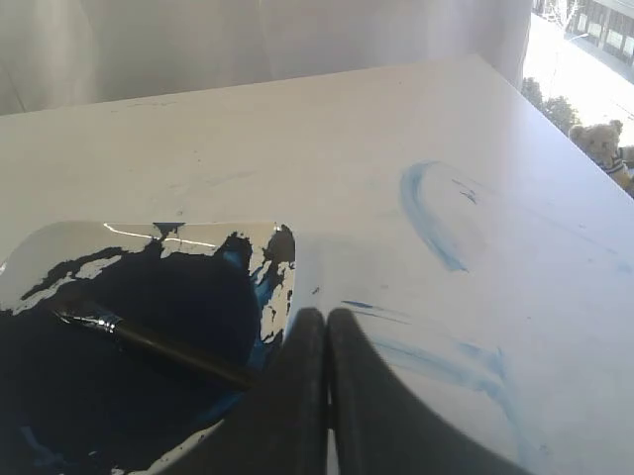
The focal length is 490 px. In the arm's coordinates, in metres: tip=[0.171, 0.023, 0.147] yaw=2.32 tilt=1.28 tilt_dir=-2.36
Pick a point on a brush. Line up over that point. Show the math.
Brush: pixel (148, 341)
Spot straight below the gripper: below the picture
Error right in the picture ≈ -0.119 m
Error up in the picture ≈ 0.124 m
Picture right, in the arm's axes = (cos(yaw), sin(yaw)) = (cos(2.32), sin(2.32)) = (-0.681, 0.732)
Picture up, in the arm's axes = (-sin(yaw), cos(yaw)) = (-0.732, -0.681)
Move = error right × picture right + error up × picture up = -0.119 × (-0.681, 0.732) + 0.124 × (-0.732, -0.681) = (-0.010, -0.172) m
New position = tip + move = (0.171, 0.023) + (-0.010, -0.172) = (0.161, -0.149) m
Length of the move = √((-0.010)² + (-0.172)²) = 0.172 m
Lined up already (within 0.02 m)? 0.172 ≥ 0.02, so no
